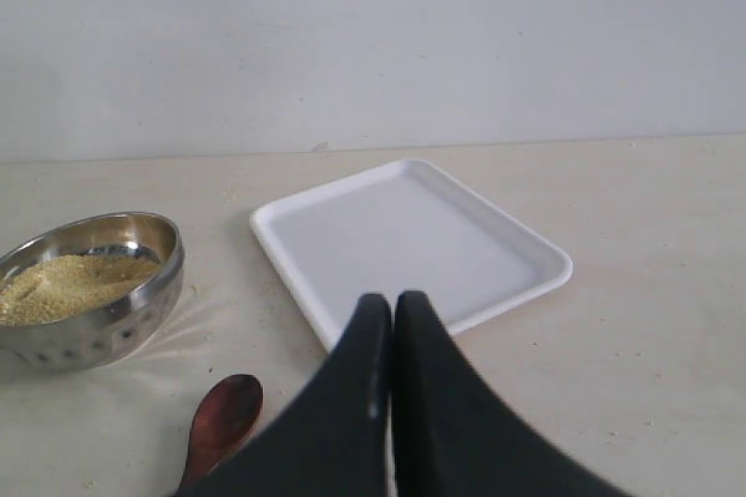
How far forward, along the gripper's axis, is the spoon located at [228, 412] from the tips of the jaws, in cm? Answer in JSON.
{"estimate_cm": 20.1}

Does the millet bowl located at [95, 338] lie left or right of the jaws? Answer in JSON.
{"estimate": "left"}

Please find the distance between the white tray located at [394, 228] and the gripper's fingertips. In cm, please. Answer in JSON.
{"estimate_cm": 43.2}

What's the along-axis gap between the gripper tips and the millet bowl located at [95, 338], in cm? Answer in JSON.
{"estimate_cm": 23.8}

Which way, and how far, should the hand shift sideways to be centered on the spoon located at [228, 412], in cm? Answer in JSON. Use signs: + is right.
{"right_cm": -9.9}

